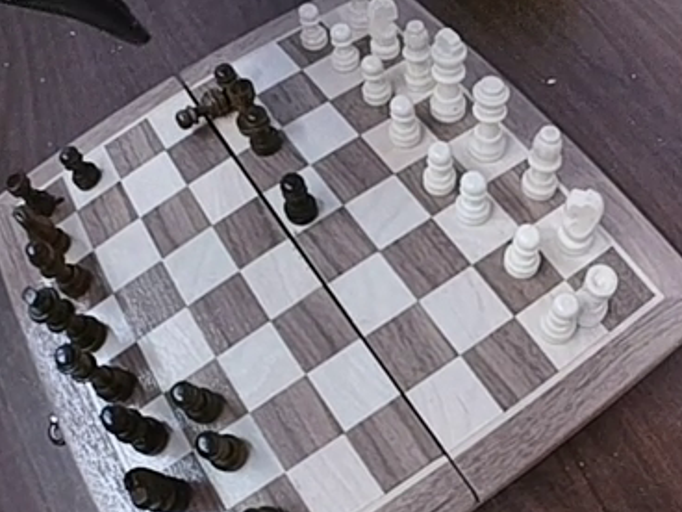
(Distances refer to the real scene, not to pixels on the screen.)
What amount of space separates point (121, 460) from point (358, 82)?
0.744 ft

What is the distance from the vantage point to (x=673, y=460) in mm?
245

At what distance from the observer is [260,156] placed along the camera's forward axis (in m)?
0.32

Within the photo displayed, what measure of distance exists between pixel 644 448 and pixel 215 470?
0.622ft

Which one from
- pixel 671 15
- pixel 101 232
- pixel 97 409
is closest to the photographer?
pixel 97 409

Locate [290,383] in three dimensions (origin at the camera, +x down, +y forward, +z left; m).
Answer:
(0.054, 0.264, 0.022)

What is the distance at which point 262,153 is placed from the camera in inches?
12.53

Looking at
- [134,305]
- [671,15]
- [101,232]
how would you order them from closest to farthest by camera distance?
[134,305]
[101,232]
[671,15]

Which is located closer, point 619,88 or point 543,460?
point 543,460

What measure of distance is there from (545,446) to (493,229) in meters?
0.10

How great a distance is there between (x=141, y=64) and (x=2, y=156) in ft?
0.38

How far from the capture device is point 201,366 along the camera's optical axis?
0.28 metres

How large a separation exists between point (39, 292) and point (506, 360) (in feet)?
0.65

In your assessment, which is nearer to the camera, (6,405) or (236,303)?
(236,303)

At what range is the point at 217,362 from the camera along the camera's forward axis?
0.27 m

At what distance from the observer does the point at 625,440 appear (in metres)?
0.25

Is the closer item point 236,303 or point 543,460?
point 543,460

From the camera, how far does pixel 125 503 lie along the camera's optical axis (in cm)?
25.1

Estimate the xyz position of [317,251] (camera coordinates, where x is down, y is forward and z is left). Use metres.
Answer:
(-0.002, 0.291, 0.011)

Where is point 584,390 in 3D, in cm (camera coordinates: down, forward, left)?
(5.5, 24.3, -10.1)

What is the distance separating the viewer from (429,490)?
9.23 inches

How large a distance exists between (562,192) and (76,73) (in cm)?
33.9

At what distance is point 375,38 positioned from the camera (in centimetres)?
32.9
